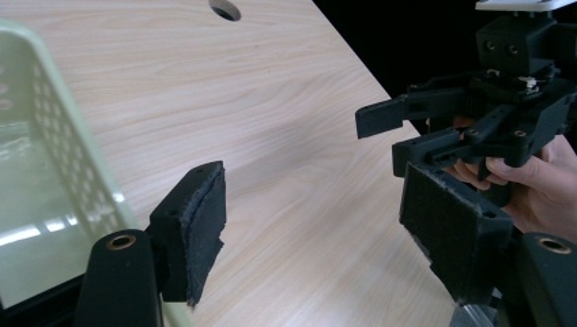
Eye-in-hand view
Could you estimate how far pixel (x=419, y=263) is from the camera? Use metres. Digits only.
0.381
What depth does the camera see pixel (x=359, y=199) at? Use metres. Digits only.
0.381
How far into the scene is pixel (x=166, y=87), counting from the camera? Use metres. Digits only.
0.307
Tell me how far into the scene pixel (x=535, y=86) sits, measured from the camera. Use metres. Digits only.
0.192
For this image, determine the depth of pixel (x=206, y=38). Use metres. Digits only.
0.378
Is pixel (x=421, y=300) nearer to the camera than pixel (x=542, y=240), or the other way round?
pixel (x=542, y=240)
